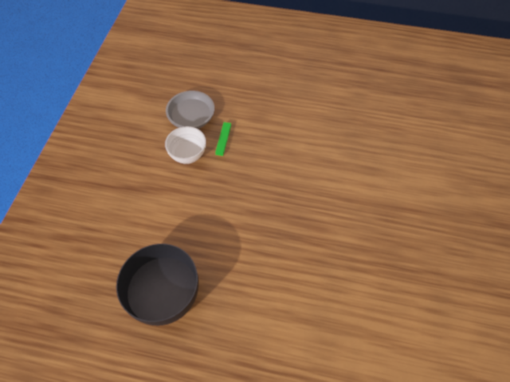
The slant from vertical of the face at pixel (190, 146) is 90 degrees.
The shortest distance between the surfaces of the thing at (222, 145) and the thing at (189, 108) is 0.022 m.
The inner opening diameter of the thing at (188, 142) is 0.060 m.
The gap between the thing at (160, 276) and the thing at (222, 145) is 0.186 m.
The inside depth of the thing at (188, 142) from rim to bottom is 0.025 m.
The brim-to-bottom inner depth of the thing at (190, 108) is 0.012 m.
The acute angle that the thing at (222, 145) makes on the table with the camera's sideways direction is 80 degrees.
